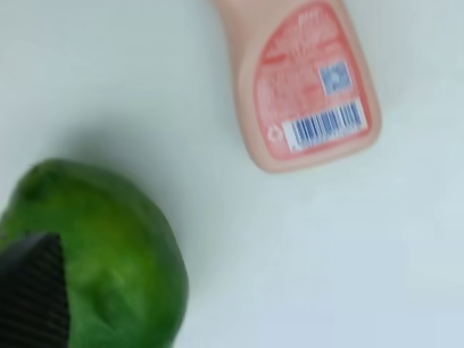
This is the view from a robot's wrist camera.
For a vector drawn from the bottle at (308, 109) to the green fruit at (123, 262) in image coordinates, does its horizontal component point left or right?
Left.
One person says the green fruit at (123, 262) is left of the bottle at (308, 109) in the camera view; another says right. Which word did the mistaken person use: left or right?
Right.
